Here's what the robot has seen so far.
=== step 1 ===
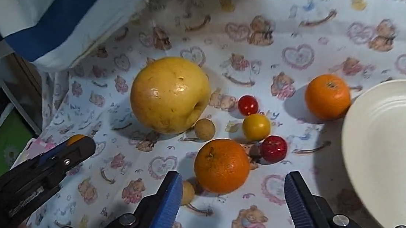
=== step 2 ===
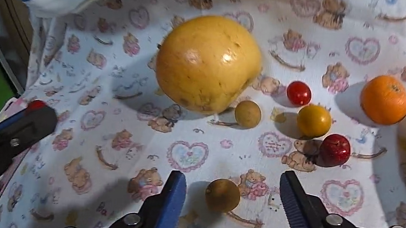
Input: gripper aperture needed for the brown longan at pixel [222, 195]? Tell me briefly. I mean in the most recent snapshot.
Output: About 2.4 centimeters across.
